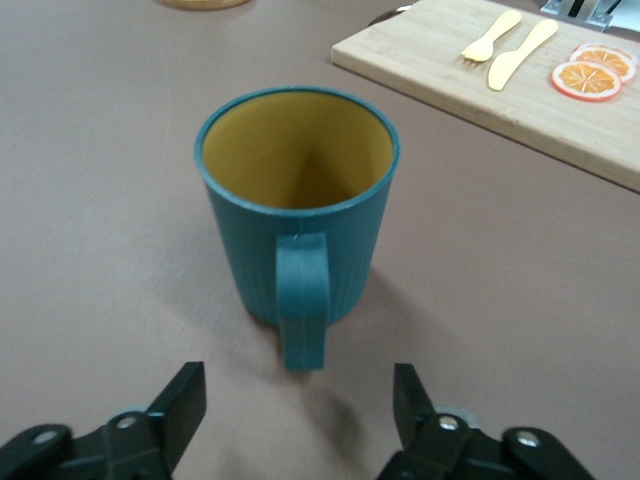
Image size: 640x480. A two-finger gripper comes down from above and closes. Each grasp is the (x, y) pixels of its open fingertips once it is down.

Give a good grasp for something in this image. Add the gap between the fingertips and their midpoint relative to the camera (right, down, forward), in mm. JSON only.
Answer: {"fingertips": [[198, 219], [402, 209]], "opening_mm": 90, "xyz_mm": [-9, -13, 171]}

